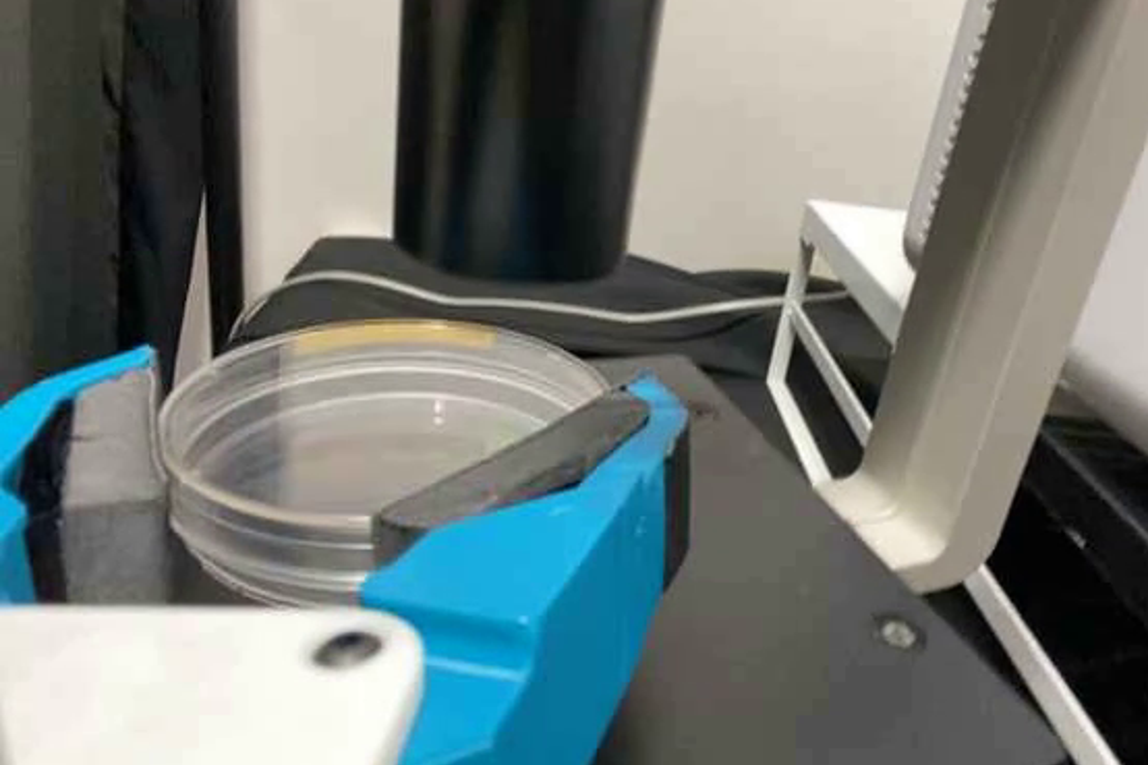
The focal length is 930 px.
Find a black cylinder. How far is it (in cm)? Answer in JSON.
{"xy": [535, 69], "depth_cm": 14.7}
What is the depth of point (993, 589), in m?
0.392
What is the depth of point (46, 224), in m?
0.680
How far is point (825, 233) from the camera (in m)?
0.606
